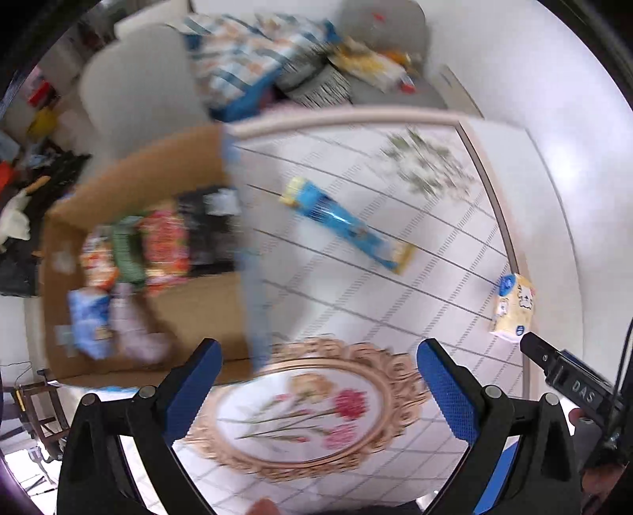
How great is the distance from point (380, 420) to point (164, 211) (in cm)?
39.2

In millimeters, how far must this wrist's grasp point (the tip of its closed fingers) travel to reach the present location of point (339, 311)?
161

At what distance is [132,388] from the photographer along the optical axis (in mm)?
161

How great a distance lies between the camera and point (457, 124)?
359 millimetres

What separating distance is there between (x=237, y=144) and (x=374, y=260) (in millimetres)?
265

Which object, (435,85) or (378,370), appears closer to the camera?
(378,370)

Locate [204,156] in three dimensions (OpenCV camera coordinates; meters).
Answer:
(-0.134, -0.133, 0.241)

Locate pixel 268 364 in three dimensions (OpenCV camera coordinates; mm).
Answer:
(-60, 115, 273)

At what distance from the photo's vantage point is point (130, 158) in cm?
19.4

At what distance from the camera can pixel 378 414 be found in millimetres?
269

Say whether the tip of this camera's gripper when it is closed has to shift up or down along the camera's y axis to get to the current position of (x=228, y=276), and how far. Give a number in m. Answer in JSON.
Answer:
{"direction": "up", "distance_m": 0.026}

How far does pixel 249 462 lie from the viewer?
24.7 cm

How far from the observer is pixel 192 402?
73 millimetres

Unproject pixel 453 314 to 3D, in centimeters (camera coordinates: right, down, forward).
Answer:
(18.8, 6.2, 29.7)

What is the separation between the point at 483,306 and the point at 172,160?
0.464m

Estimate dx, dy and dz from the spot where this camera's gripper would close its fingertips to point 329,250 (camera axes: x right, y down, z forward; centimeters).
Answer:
(1.5, -5.8, 17.0)

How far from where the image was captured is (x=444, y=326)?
0.293 meters

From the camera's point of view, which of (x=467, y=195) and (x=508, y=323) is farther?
(x=467, y=195)

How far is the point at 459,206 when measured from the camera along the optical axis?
32.5cm

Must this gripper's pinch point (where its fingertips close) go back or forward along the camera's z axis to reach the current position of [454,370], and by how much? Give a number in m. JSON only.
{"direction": "back", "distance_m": 0.053}

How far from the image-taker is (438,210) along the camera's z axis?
32.1 centimetres

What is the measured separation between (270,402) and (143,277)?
0.742 ft

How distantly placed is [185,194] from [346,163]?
223 millimetres

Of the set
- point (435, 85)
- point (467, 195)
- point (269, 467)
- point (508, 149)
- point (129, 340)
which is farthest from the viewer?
point (435, 85)

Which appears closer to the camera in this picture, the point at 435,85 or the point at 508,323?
the point at 508,323

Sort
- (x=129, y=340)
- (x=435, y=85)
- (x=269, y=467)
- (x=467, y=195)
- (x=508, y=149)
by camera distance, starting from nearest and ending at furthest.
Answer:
(x=129, y=340) < (x=269, y=467) < (x=467, y=195) < (x=508, y=149) < (x=435, y=85)

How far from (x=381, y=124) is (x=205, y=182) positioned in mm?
290
